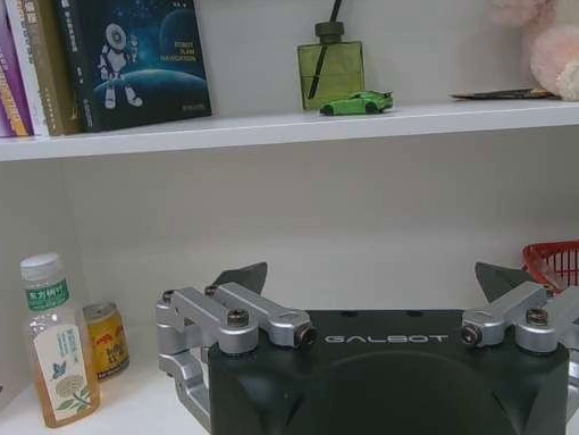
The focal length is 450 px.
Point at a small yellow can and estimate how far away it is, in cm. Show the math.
Position in the image: (107, 340)
Endpoints: (100, 302), (113, 373)
Size in the image = sqrt((113 - 100)^2 + (373 - 302)^2) = 72 px
Actual size ≈ 10.0 cm
Distance = focal length * actual size / size in the image = 450 * 10.0 / 72 = 62.5 cm
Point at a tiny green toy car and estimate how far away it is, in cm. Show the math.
Position in the image: (357, 103)
Endpoints: (322, 105), (391, 102)
Size in the image = sqrt((391 - 322)^2 + (105 - 102)^2) = 69 px
Actual size ≈ 7.5 cm
Distance = focal length * actual size / size in the image = 450 * 7.5 / 69 = 48.9 cm
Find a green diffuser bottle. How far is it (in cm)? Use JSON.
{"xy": [330, 70], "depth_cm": 61.7}
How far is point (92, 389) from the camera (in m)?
0.55
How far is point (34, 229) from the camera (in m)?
0.64
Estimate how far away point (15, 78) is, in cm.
50.3
